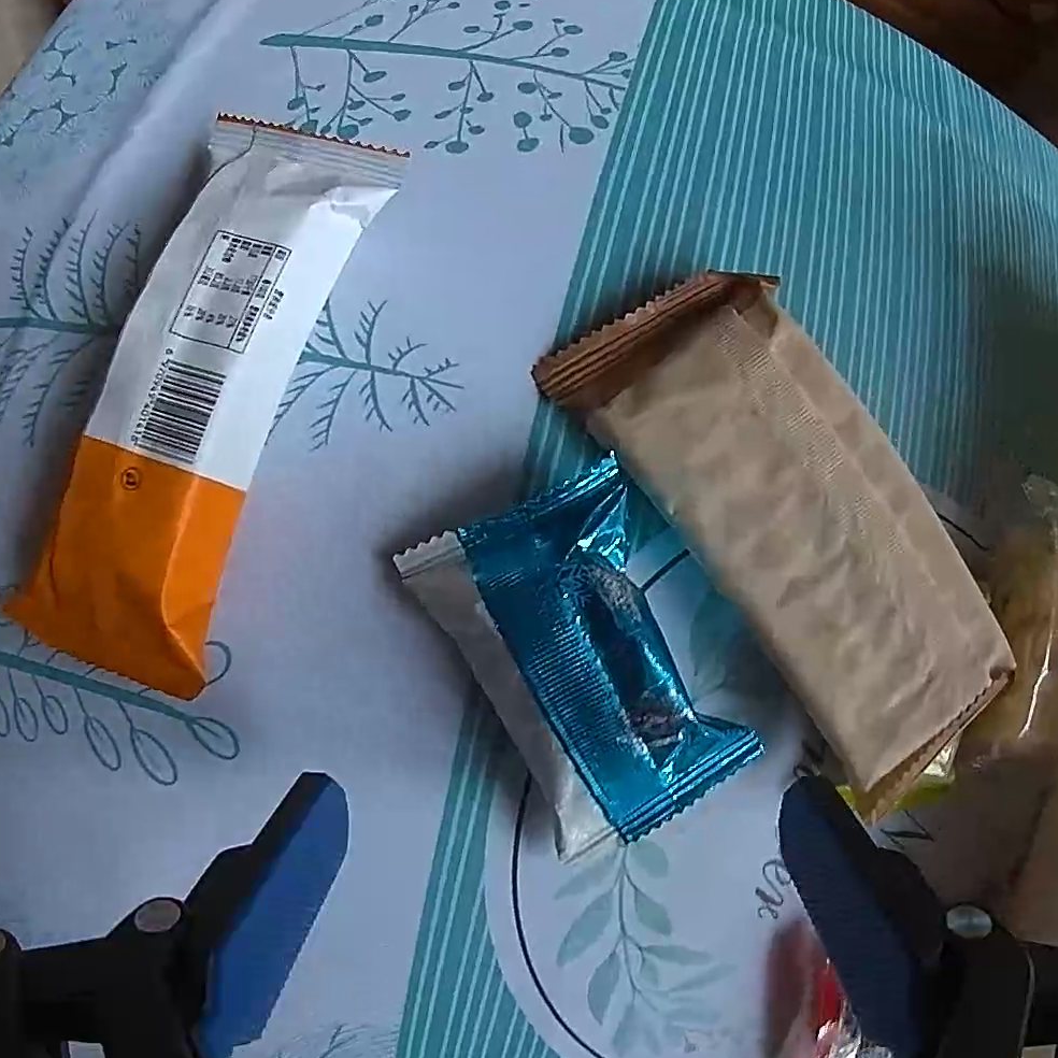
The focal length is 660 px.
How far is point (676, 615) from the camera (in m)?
0.154
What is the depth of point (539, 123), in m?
0.139
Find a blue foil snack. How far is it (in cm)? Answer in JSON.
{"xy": [574, 622], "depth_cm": 12.8}
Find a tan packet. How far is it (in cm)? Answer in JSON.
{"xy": [706, 388], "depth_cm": 13.5}
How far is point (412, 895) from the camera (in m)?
0.145
